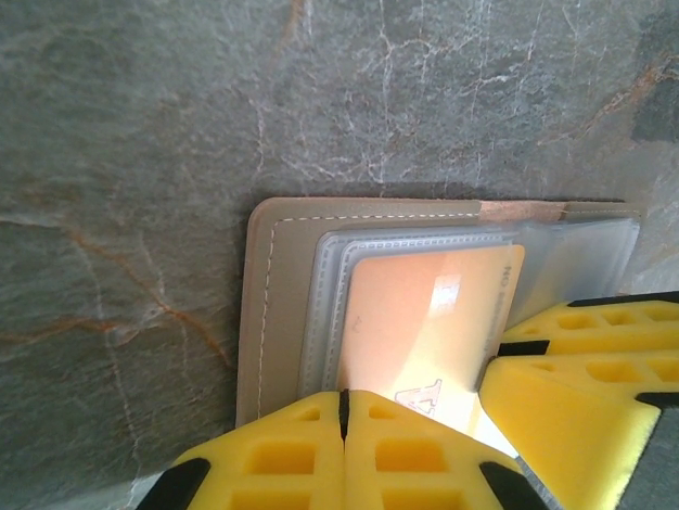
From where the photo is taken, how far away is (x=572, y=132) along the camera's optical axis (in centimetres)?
12.2

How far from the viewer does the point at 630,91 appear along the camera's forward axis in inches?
5.19

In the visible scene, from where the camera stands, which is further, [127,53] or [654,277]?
[654,277]

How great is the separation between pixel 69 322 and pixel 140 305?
0.033 feet

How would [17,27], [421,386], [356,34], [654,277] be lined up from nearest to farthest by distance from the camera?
[17,27]
[356,34]
[421,386]
[654,277]

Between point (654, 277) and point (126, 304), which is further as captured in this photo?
point (654, 277)

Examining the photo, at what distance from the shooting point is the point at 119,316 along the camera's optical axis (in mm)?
69

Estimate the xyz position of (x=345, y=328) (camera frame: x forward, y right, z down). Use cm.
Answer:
(9.1, 0.1, 1.5)

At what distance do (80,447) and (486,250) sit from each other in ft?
0.31

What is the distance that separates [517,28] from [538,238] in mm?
56

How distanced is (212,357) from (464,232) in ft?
0.21

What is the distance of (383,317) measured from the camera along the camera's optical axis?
95 millimetres

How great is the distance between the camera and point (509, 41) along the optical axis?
0.09 metres

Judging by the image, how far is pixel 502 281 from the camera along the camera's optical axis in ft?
0.37

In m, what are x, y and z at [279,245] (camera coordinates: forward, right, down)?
(0.078, -0.011, -0.002)

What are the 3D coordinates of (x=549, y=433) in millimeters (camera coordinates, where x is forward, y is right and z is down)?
(102, 51, 43)

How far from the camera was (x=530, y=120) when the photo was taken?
0.11 metres

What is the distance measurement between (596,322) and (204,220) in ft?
0.38

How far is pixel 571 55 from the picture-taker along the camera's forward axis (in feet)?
0.36

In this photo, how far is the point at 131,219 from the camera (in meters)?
0.06

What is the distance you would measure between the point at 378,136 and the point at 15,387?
7.4cm

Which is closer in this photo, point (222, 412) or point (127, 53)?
point (127, 53)

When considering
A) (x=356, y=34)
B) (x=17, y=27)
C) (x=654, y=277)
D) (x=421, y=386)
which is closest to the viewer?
(x=17, y=27)
